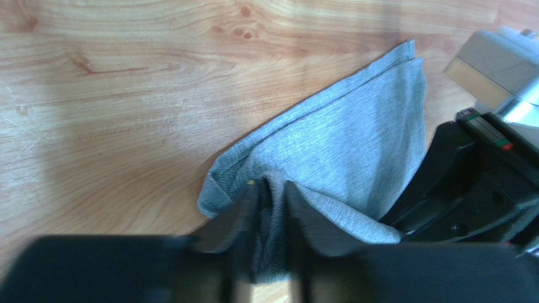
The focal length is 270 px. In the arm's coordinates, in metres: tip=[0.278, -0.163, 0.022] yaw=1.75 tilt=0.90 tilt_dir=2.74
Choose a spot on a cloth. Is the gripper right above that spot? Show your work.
Cloth: at (341, 146)
Going straight down, the gripper lands at: (256, 182)
Error right in the image ≈ 0.067 m
Error up in the image ≈ 0.017 m
Image right, in the arm's axes = (cos(yaw), sin(yaw)) = (cos(1.75), sin(1.75)) = (-0.178, 0.984)
Image up, in the arm's axes = (-sin(yaw), cos(yaw)) = (-0.984, -0.178)
Move = error right · image right + error up · image up = 0.067 · (-0.178, 0.984) + 0.017 · (-0.984, -0.178) = (-0.029, 0.063) m
Goal = tip + move = (0.278, -0.163) + (-0.029, 0.063) = (0.249, -0.100) m
Distance to move = √((-0.029)² + 0.063²) = 0.069 m
Lined up (within 0.02 m)? 0.069 ≥ 0.02, so no
